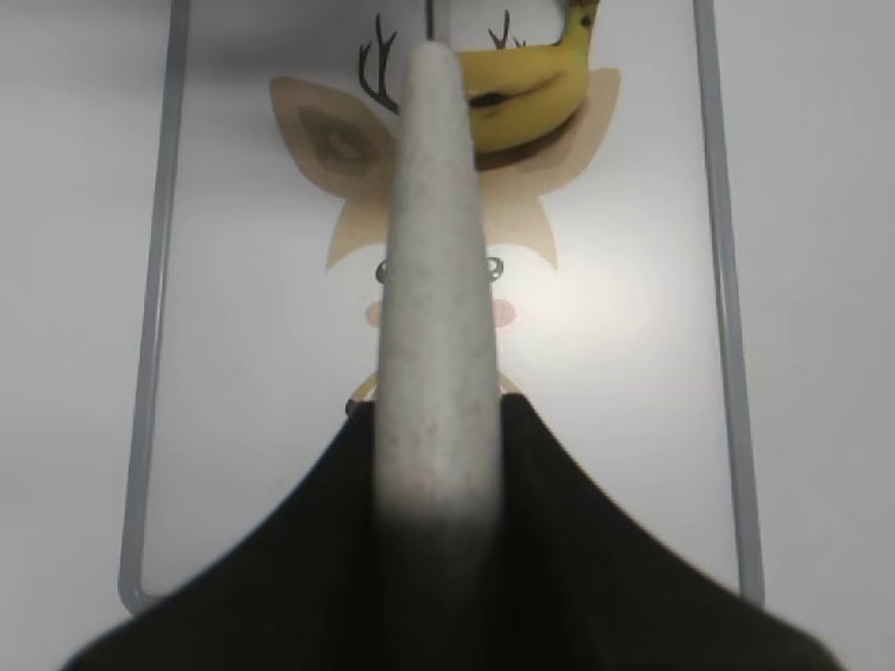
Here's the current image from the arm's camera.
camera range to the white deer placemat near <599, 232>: 26 cm
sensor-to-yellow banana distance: 24 cm
